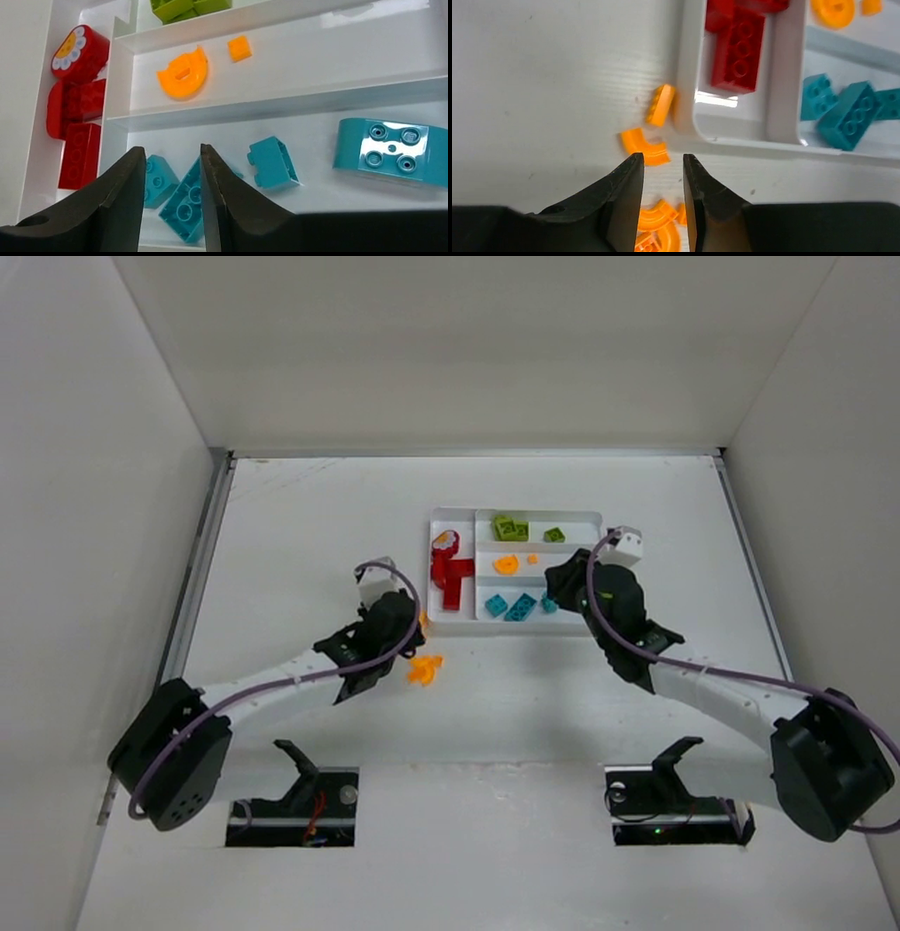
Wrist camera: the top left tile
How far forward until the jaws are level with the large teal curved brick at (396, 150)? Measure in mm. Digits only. 24
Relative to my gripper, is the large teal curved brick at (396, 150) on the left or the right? right
